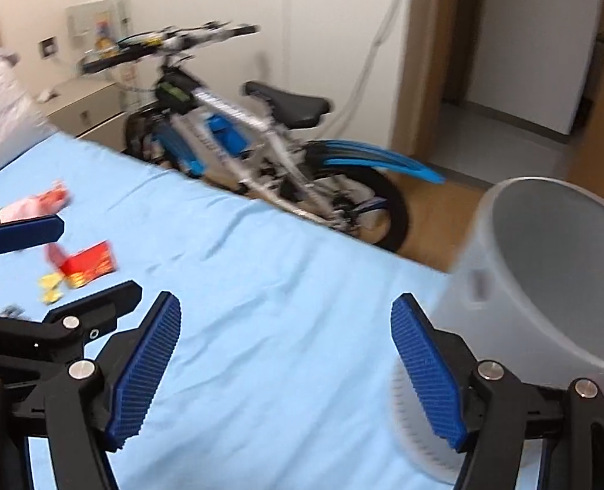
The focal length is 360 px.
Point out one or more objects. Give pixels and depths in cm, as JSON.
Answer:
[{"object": "red folded packet", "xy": [87, 264], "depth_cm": 57.4}, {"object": "yellow scrap", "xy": [51, 293], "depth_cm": 52.2}]

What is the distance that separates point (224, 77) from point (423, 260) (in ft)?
3.441

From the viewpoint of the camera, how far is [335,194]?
44.78 inches

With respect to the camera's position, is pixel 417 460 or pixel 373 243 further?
pixel 373 243

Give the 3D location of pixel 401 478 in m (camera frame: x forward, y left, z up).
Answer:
(0.356, -0.120, -0.283)

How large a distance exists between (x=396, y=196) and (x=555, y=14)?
2.207m

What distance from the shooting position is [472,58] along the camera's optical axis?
222.2 centimetres

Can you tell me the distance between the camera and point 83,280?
548mm

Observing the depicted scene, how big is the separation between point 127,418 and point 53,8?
1981 millimetres

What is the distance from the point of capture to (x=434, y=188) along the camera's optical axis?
5.508 ft

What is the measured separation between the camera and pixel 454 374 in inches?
3.47

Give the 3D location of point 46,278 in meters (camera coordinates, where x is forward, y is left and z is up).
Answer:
(0.537, 0.462, -0.074)

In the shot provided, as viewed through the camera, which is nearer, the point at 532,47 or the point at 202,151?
the point at 202,151

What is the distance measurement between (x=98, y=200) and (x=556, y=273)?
2.803 ft

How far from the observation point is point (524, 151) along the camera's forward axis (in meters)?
2.062

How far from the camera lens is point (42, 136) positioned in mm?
928

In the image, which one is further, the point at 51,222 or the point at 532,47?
the point at 532,47

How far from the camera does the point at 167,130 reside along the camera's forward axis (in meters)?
1.124
